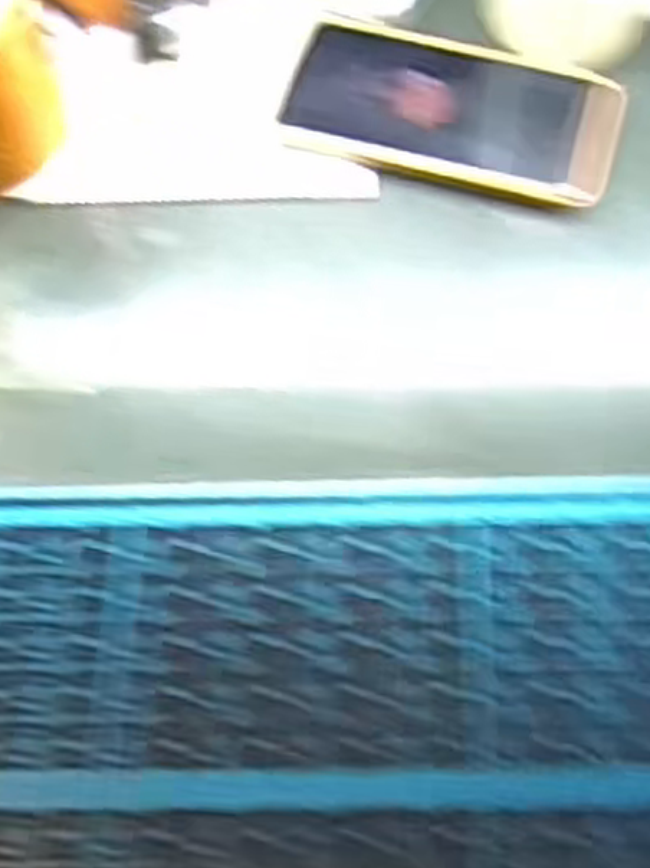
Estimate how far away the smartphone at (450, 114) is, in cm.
55.6
